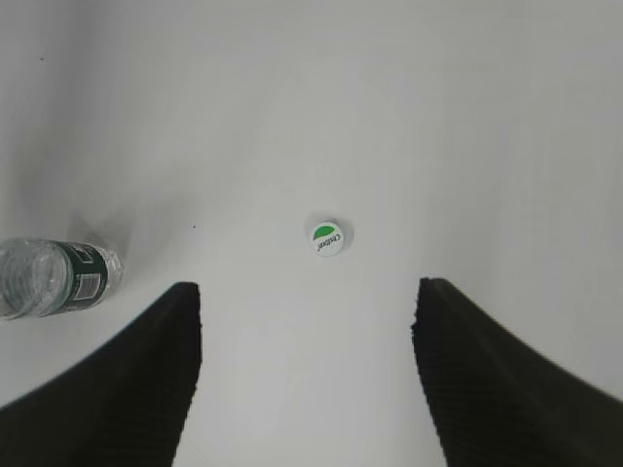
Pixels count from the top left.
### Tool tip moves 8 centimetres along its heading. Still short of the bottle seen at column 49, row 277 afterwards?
yes

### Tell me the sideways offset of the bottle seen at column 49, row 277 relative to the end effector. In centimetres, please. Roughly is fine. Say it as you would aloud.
eighteen centimetres to the left

